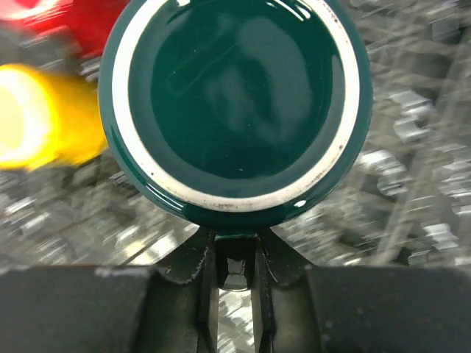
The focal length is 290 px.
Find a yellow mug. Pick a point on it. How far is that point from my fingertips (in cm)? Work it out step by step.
Where the fingertips would meet: at (234, 217), depth ≈ 14.9 cm
Yellow mug: at (49, 113), depth ≈ 23.9 cm
Ahead = object depth − fingertip depth = 23.9 − 14.9 = 9.0 cm
Right of the fingertips ≈ -15.6 cm
Down from the fingertips ≈ -7.5 cm
Total distance = √(ahead² + right² + down²) = √(9.0² + (-15.6)² + (-7.5)²) = 19.5 cm
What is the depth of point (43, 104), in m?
0.24
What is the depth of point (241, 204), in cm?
9.5
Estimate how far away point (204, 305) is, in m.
0.07
